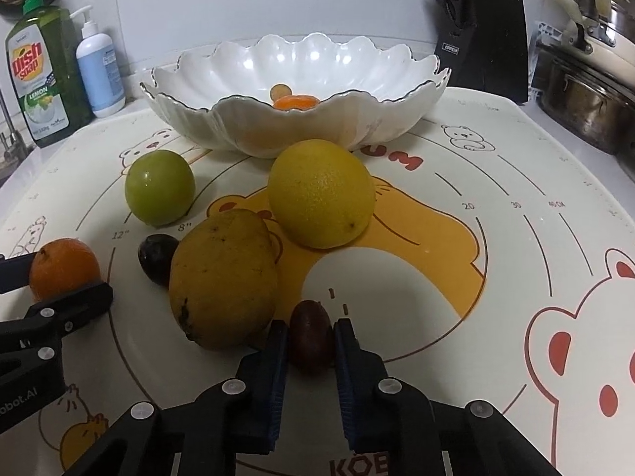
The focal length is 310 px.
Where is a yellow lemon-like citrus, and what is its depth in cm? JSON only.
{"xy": [321, 194], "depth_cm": 13.6}
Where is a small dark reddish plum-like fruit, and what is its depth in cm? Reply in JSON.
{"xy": [312, 336], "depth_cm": 11.1}
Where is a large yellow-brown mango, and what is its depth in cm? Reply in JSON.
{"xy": [224, 279], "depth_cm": 11.0}
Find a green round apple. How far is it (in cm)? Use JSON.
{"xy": [160, 186], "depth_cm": 16.2}
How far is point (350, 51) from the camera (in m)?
0.325
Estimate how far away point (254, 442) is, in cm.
6.1
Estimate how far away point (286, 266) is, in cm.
16.0
